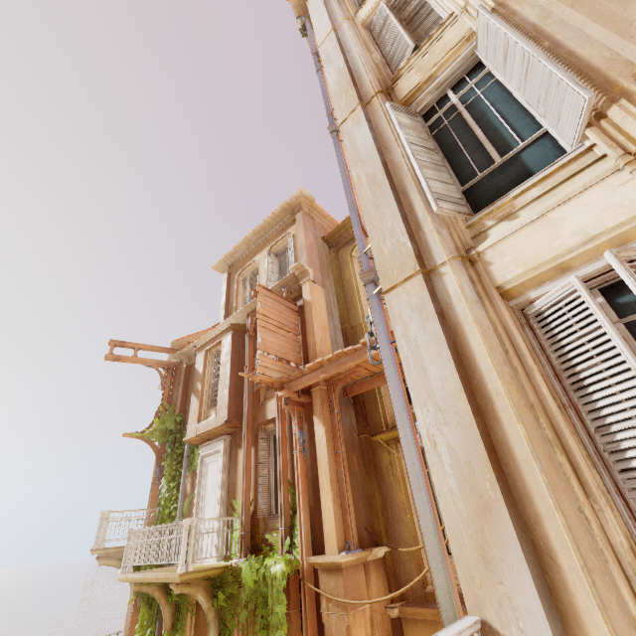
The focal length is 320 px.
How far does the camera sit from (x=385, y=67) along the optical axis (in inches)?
236

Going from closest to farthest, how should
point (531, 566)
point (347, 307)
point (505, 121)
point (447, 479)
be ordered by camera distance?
point (531, 566) < point (447, 479) < point (505, 121) < point (347, 307)

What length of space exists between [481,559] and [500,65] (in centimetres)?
527

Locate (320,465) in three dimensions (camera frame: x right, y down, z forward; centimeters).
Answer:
(6, 372, 801)

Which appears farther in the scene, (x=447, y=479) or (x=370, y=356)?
(x=370, y=356)

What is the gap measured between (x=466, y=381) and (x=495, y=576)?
1352mm

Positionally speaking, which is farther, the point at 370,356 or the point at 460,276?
the point at 370,356

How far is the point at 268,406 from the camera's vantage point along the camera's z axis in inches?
417

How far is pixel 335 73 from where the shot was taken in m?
6.70

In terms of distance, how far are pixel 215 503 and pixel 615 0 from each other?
1323cm

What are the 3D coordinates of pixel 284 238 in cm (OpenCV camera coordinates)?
(-145, -347, 1381)

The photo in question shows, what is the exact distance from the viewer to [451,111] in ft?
15.1

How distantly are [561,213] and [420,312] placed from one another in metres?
1.47

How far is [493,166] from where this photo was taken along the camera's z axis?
3770 mm

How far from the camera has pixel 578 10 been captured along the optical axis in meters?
3.03

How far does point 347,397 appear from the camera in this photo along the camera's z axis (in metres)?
9.85

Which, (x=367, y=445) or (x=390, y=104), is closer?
(x=390, y=104)

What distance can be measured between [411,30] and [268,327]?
7584mm

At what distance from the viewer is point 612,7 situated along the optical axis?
2795mm

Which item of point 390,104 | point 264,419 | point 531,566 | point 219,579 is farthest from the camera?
point 264,419

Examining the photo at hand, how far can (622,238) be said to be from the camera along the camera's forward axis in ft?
8.19

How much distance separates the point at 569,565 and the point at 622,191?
108 inches

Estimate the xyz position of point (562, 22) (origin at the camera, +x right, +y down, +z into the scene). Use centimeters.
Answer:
(249, -300, 323)
